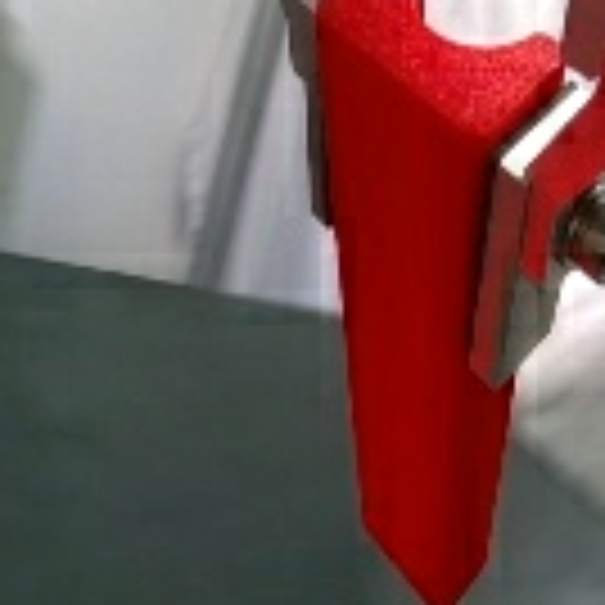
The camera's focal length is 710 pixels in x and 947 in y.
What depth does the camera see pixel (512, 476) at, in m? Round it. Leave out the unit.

0.63

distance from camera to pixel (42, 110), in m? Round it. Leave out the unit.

0.96

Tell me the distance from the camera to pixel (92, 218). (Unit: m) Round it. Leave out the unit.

1.04

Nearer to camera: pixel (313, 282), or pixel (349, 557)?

pixel (349, 557)

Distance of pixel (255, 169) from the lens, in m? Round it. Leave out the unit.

1.05

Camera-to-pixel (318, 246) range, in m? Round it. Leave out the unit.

0.96

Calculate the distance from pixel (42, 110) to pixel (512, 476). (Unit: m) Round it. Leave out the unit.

0.69

